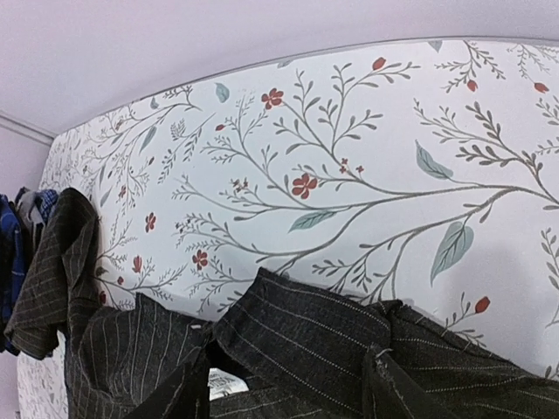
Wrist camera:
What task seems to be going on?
The gripper seems to be handling clothes or fabric, perhaps to fold or sort them.

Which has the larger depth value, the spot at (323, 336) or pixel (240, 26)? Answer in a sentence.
My answer is pixel (240, 26).

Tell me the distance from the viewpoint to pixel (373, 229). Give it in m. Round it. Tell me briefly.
Somewhere near 0.15 m.

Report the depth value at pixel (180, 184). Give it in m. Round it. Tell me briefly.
Roughly 0.23 m from the viewpoint.

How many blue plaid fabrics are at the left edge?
At least one.

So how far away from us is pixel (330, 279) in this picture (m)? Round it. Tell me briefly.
Close to 0.15 m.

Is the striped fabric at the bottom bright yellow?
No, it's dark, nearly black.

